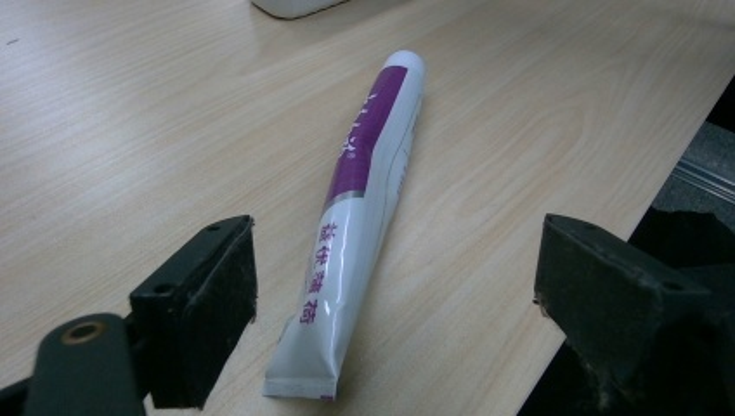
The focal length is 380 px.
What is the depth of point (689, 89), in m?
0.261
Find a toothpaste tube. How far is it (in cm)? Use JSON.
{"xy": [302, 375], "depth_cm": 11.8}
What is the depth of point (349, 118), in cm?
22.7
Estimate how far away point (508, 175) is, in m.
0.201
